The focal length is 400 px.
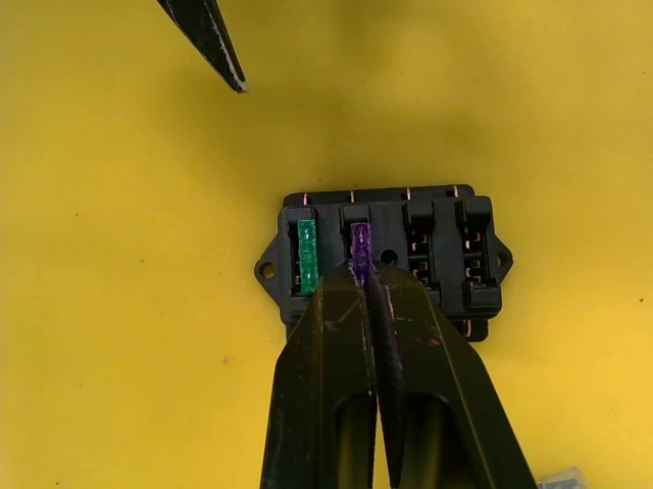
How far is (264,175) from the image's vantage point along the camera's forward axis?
14.3cm

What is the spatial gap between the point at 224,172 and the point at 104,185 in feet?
0.14

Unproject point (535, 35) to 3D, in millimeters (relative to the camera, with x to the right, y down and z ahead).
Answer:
(79, -79, 150)

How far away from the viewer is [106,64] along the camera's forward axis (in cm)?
14.5

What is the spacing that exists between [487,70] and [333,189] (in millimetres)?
74

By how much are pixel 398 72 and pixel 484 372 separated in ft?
0.39

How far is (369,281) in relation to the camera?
0.09 m

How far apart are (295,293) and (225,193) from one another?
0.05 metres

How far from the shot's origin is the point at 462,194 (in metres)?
0.13

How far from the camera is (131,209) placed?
14.2cm

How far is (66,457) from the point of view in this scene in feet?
0.44

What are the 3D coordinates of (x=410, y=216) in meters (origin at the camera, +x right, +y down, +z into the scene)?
(0.025, -0.008, 0.118)

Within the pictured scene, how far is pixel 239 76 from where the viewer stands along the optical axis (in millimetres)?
100

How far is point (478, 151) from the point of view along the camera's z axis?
0.473ft

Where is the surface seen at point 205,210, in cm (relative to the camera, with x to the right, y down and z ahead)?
(-4.3, -1.1, 14.2)

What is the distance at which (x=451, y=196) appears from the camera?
133 mm

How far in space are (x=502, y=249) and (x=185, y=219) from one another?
0.11 m

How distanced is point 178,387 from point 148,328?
0.075 ft
